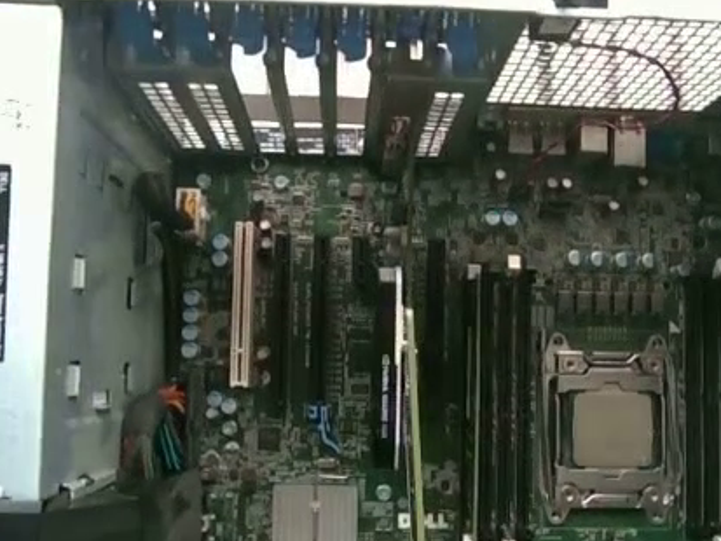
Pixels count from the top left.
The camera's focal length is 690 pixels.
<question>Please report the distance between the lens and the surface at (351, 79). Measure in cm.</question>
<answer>It's roughly 29.4 centimeters from the lens.</answer>
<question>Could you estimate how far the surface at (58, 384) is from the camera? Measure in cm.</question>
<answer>Somewhere near 23.3 centimeters.</answer>
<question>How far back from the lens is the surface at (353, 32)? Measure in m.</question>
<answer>0.269 meters from the camera.</answer>
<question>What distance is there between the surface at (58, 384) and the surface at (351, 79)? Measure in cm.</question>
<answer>That's roughly 16.5 centimeters.</answer>
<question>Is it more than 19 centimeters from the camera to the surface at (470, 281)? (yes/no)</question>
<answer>yes</answer>
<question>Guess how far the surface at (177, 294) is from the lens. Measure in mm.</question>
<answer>Somewhere near 367 millimeters.</answer>
